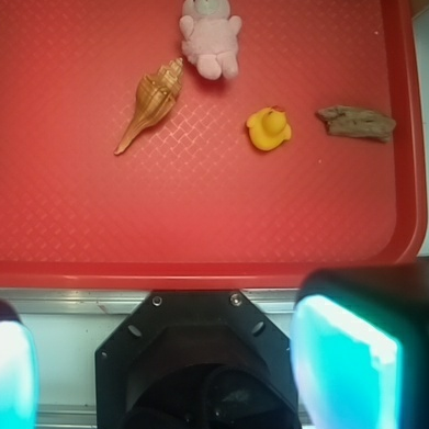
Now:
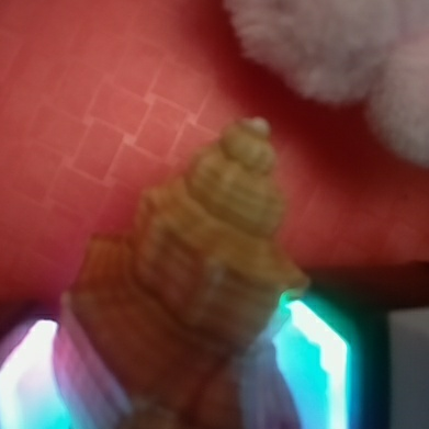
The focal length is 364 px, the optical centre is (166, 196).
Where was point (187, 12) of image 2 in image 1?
[179, 47]
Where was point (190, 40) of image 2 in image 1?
[178, 53]
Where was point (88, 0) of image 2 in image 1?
[159, 37]
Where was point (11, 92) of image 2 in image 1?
[136, 50]
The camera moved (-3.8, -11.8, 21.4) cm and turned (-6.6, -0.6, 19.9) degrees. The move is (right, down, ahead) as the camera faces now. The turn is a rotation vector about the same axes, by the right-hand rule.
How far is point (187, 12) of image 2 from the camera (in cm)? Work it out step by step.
In image 1: (179, 47)
Lens distortion: small
Corrected for the turn = (179, 47) rotated by (6.6, 0.6, -19.9) degrees = (122, 0)
Shift in x = 122 - 187 = -65 px
Pixels from centre = 122 - 166 = -44 px
Depth = (focal length × move right - pixels from centre × move ahead) / shift = (364 × (-3.8) - (-44) × 21.4) / (-65) = (-1383.2 - (-941.6)) / (-65) = -441.6 / (-65) = 6.8 cm
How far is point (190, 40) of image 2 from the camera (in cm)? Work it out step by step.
In image 1: (178, 53)
Lens distortion: small
Corrected for the turn = (178, 53) rotated by (6.6, 0.6, -19.9) degrees = (123, 7)
Shift in x = 123 - 190 = -67 px
Pixels from centre = 123 - 166 = -43 px
Depth = (focal length × move right - pixels from centre × move ahead) / shift = (364 × (-3.8) - (-43) × 21.4) / (-67) = (-1383.2 - (-920.2)) / (-67) = -463 / (-67) = 6.9 cm
